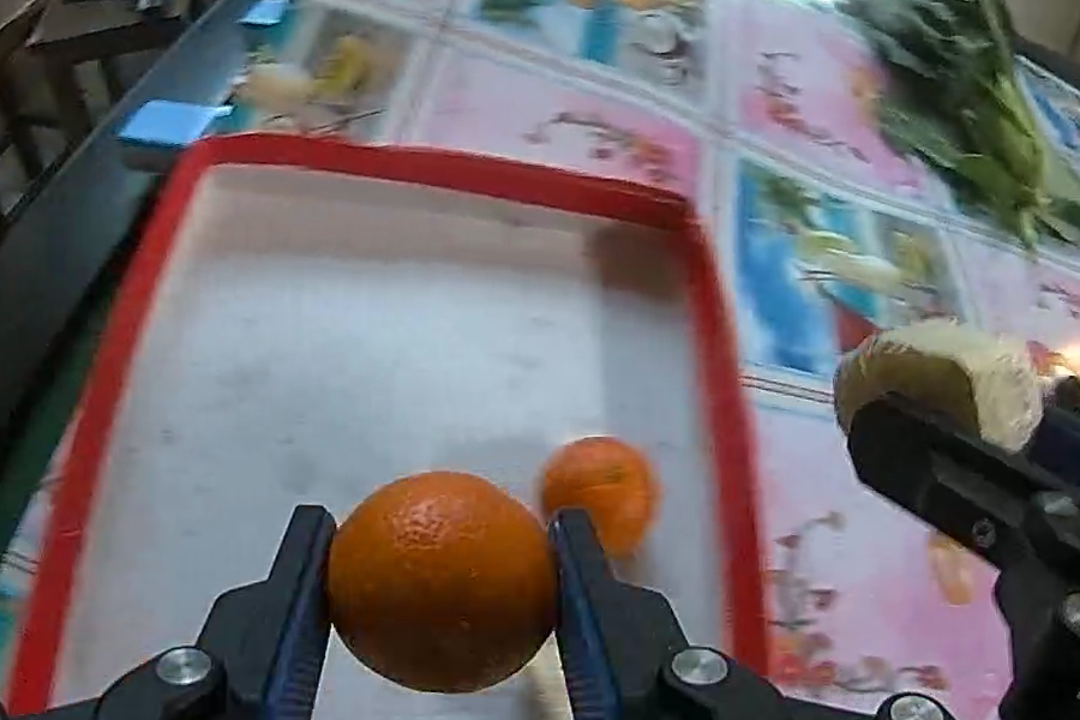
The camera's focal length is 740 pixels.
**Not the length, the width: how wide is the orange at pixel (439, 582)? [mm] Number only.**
31

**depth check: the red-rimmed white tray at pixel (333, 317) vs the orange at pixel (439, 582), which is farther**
red-rimmed white tray

